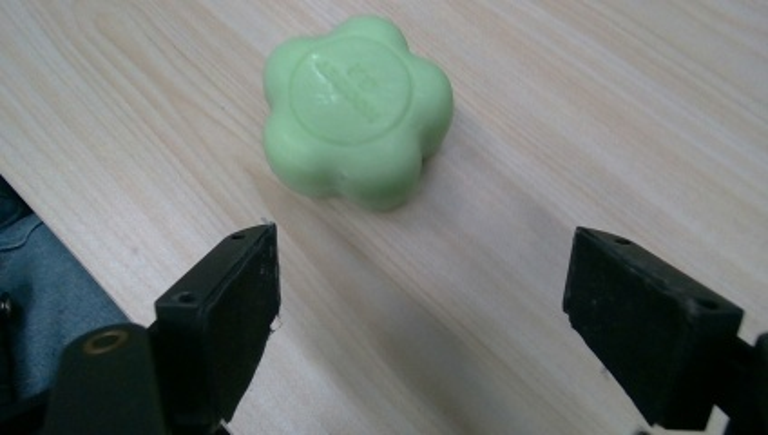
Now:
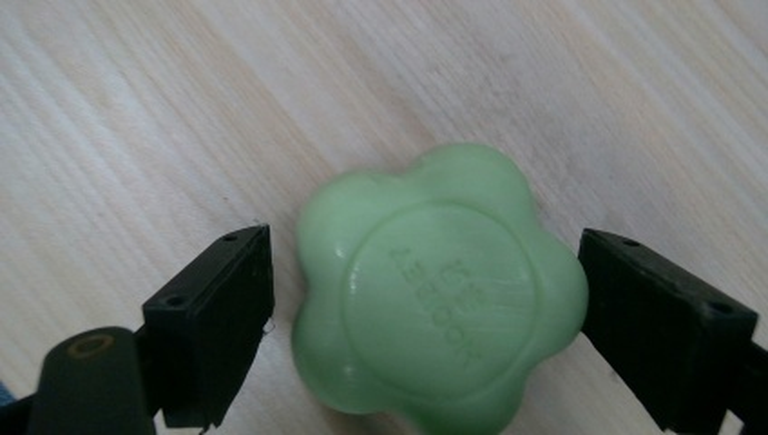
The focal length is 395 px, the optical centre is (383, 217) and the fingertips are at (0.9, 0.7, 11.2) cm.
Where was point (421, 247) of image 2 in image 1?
[334, 60]
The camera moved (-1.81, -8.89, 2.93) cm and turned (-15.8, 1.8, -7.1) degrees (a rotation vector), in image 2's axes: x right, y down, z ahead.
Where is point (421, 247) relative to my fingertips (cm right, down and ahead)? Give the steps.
In image 1: (334, 60)
Lens distortion: small
With the camera's turn undone = (334, 60) rotated by (15.8, -1.8, 7.1) degrees = (343, -94)
Parallax in y = -94 - 247 = -341 px
Pixels from centre = -94 - 217 = -311 px
Depth = (focal length · move down - pixels from centre · move ahead) / parallax = (395 · (-8.89) - (-311) · 2.93) / (-341) = (-3511.55 - (-911.23)) / (-341) = -2600.32 / (-341) = 7.6 cm
Right of the camera = (x - centre x) · depth / focal length = (421 - 383) · 7.6 / 395 = 0.7 cm
Down from the camera = (y - centre y) · depth / focal length = (247 - 217) · 7.6 / 395 = 0.6 cm
From the fingertips = (right, down, depth) - fingertips = (0.7, 0.6, 7.6) - (0.9, 0.7, 11.2) = (-0.2, -0.1, -3.6) cm
Would the fingertips close on that exact spot? maybe
